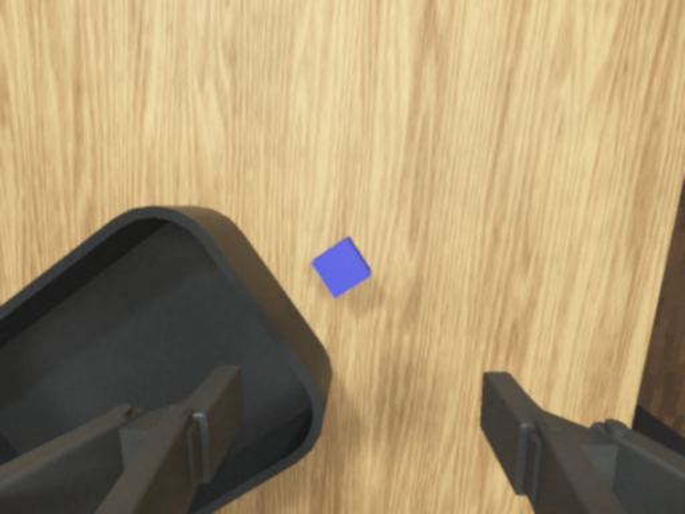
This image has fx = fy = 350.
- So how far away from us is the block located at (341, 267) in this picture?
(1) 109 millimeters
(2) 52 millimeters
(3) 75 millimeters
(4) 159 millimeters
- 4
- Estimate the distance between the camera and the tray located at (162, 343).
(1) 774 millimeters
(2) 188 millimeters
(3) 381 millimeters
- 2
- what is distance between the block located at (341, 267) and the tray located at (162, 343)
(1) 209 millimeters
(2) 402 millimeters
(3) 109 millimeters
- 3
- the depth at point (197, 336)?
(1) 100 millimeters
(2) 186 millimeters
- 2
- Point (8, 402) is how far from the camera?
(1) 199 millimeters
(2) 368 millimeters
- 1
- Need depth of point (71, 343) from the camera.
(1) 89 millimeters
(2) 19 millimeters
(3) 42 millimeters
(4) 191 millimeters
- 4
